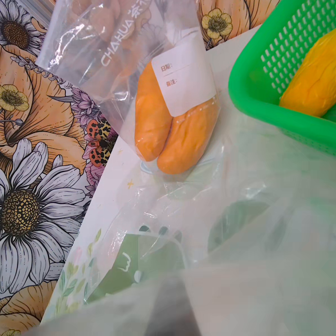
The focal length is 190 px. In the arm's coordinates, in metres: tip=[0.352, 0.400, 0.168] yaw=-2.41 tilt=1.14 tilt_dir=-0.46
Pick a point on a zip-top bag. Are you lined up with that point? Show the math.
Zip-top bag: pixel (315, 247)
Spot straight below the gripper: (263, 292)
Offset right in the picture ≈ 0.058 m
Offset up in the picture ≈ 0.036 m
Picture right, in the arm's axes = (cos(yaw), sin(yaw)) = (cos(-2.41), sin(-2.41)) = (-0.744, -0.668)
Picture up, in the arm's axes = (-sin(yaw), cos(yaw)) = (0.668, -0.744)
Move = offset right × picture right + offset up × picture up = 0.058 × (-0.744, -0.668) + 0.036 × (0.668, -0.744) = (-0.019, -0.066) m
Goal = tip + move = (0.352, 0.400) + (-0.019, -0.066) = (0.333, 0.334) m
Length of the move = √((-0.019)² + (-0.066)²) = 0.069 m
Lined up (within 0.02 m)? 0.069 ≥ 0.02, so no
